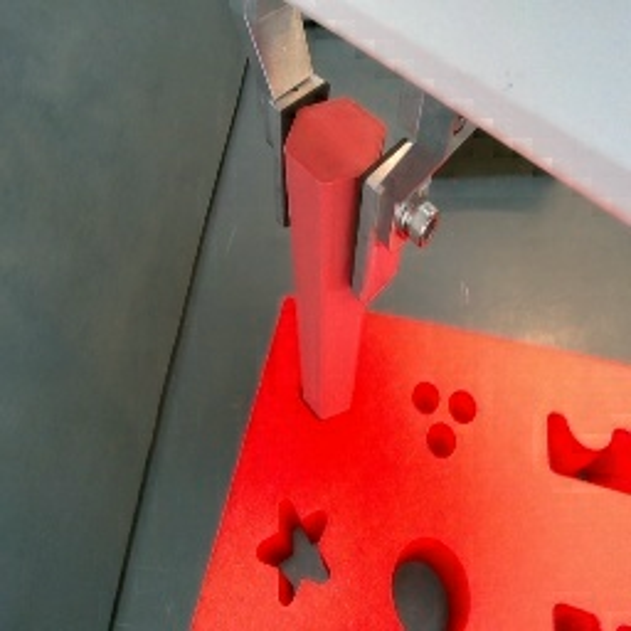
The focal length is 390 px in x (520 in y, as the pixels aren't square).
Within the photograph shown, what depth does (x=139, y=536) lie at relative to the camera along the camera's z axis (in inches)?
10.05

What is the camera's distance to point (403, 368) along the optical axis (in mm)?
227

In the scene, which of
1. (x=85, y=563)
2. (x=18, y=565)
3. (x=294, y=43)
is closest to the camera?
(x=294, y=43)

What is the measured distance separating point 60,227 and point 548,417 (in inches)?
12.82

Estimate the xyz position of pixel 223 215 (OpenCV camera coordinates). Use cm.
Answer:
(-8.3, -7.5, 37.5)

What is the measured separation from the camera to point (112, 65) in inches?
13.27

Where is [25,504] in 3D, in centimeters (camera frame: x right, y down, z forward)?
(-16.1, 8.0, 21.8)

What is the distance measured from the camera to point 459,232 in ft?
1.096

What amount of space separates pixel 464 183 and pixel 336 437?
0.242 m

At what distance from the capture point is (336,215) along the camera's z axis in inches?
4.74

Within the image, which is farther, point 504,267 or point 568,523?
point 504,267

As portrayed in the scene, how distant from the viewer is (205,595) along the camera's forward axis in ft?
0.622

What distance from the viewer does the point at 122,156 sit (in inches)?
12.60

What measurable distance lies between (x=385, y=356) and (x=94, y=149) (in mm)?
257

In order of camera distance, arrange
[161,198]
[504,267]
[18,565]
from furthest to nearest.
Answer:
1. [161,198]
2. [504,267]
3. [18,565]

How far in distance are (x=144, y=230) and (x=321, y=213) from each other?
243 mm

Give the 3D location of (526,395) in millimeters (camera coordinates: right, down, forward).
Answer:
(121, 32, 213)

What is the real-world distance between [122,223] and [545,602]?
0.325 meters

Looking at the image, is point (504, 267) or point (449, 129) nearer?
point (449, 129)

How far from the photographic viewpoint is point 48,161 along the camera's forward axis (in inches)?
10.92

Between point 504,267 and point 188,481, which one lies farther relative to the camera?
point 504,267

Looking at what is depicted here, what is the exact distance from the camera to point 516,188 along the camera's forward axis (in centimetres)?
34.8

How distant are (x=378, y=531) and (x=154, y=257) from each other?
235mm
